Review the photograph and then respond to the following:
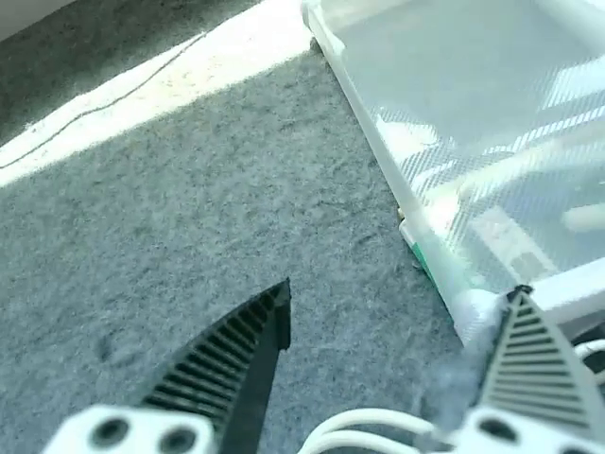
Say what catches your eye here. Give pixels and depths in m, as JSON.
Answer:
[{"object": "pouch", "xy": [492, 142], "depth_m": 0.213}]

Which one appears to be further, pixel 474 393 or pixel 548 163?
pixel 548 163

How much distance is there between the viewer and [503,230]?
7.14 inches

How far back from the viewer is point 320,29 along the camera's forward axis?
0.910ft

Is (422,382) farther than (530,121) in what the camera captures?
No

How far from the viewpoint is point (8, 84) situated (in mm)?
352

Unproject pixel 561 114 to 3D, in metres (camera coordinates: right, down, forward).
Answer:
(0.126, -0.054, 0.209)

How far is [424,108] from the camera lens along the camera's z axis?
0.760 ft

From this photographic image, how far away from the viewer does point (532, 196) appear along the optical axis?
19.7cm

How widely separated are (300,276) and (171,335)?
0.074m

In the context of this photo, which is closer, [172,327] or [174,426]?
[174,426]

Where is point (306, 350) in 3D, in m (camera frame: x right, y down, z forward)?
(0.002, 0.058, 0.198)

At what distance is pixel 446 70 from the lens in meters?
0.238

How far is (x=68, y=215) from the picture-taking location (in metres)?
0.274

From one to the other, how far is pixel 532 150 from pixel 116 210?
234mm

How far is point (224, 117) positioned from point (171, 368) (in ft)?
0.672

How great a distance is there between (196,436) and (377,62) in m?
0.233

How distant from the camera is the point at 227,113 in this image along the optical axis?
0.890 feet
